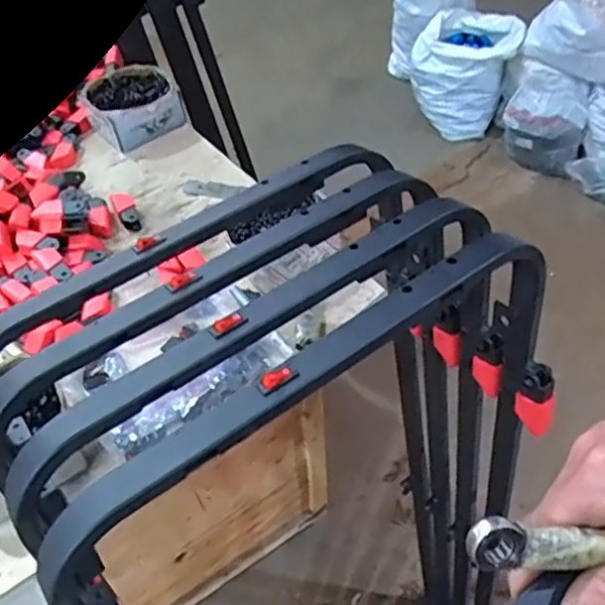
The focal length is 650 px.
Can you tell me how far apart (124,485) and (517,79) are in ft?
8.046

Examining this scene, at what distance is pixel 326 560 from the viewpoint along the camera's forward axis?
1429 mm

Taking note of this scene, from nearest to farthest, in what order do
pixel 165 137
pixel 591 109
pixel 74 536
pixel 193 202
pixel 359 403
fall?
pixel 74 536 → pixel 193 202 → pixel 165 137 → pixel 359 403 → pixel 591 109

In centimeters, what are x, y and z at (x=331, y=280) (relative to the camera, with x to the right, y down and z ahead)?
(2.5, -1.9, 54.3)

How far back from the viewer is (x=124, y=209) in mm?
1070

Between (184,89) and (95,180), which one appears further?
(184,89)

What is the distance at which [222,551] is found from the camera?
1.276 m

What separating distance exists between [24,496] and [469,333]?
47.9 centimetres

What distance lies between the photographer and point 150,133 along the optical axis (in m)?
1.218

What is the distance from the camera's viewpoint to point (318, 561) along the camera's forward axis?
1.422 metres

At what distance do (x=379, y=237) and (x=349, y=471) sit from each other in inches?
43.13

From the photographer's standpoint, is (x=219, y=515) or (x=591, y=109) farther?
(x=591, y=109)

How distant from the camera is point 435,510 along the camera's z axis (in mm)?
1028

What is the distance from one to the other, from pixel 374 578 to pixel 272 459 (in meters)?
0.427

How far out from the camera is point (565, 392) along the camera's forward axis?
5.887 ft

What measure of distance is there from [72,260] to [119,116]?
1.098 feet

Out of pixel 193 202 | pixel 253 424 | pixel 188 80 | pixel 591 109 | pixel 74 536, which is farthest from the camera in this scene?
pixel 591 109

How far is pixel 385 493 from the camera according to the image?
5.123 ft

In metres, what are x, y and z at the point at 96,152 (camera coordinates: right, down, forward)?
(-0.393, -0.287, 1.233)

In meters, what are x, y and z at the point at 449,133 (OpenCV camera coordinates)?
(0.613, -0.703, 2.688)

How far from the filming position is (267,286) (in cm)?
92.9

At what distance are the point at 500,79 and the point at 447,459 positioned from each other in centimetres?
199.0

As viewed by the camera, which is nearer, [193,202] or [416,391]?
[416,391]
